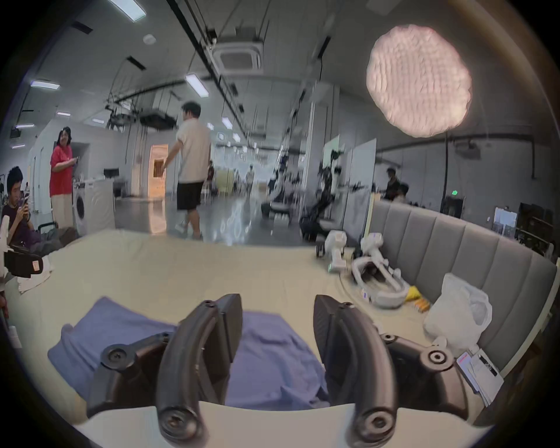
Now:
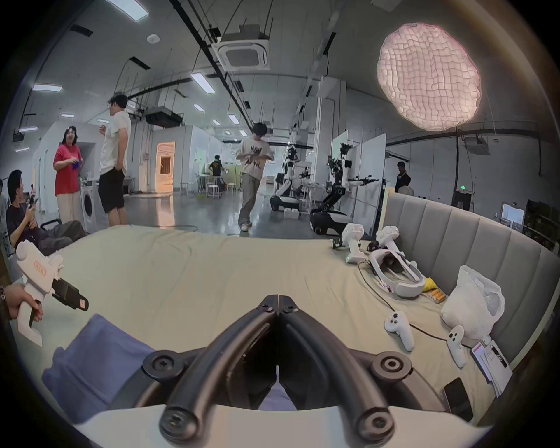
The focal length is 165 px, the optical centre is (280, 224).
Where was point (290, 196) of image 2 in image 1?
[281, 202]
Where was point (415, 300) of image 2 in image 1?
[396, 310]
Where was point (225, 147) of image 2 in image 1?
[218, 151]
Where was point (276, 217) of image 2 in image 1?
[266, 223]
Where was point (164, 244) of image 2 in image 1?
[151, 250]
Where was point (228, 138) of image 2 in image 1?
[222, 142]
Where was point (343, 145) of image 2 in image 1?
[333, 151]
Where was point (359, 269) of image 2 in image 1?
[340, 278]
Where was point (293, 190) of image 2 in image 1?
[285, 196]
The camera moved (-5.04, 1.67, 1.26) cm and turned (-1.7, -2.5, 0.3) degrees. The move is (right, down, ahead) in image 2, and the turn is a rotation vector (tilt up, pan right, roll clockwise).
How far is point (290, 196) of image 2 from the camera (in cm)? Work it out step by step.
Same point in image 1: (281, 202)
Lens distortion: small
With the camera's turn undone = (281, 202) rotated by (1.7, 2.5, -0.3) degrees = (288, 197)
Disparity in x = 288 - 290 = -2 px, too small to triangulate
Estimated depth: about 412.6 cm
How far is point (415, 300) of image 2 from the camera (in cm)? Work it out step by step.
Same point in image 1: (396, 310)
Lens distortion: too large to triangulate
Estimated depth: about 43.8 cm
